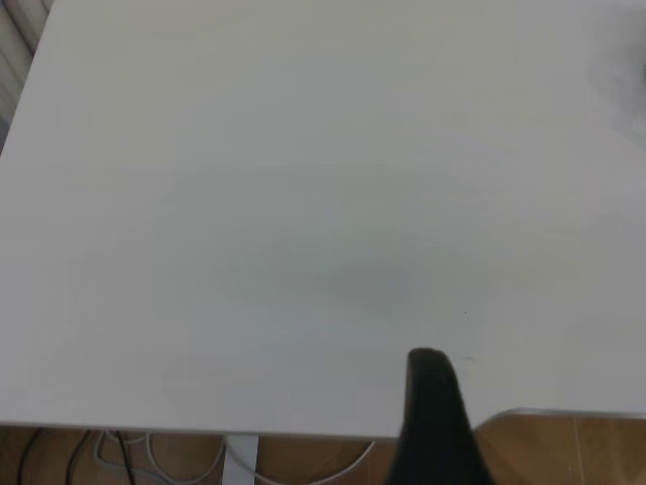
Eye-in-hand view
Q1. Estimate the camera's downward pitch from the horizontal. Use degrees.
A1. 63

